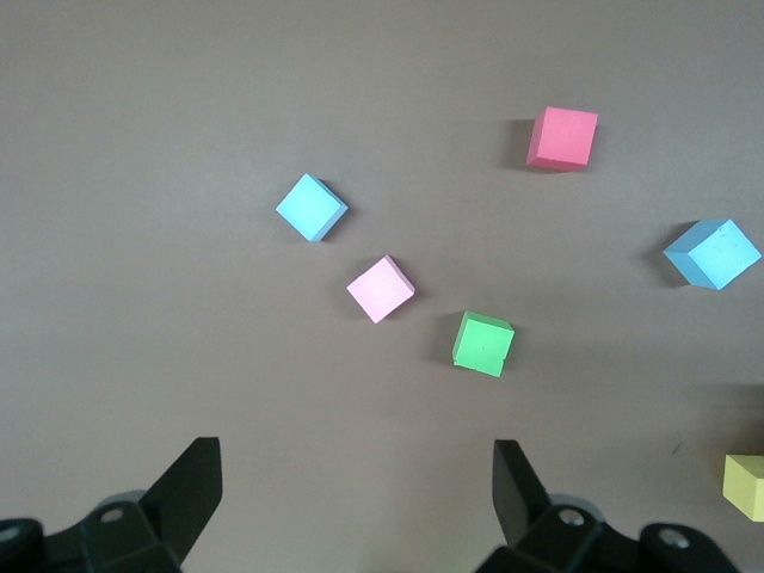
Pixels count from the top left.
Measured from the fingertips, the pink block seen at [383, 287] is 42 cm away.
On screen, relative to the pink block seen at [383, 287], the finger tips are lower.
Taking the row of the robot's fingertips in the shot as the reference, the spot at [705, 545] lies below it.
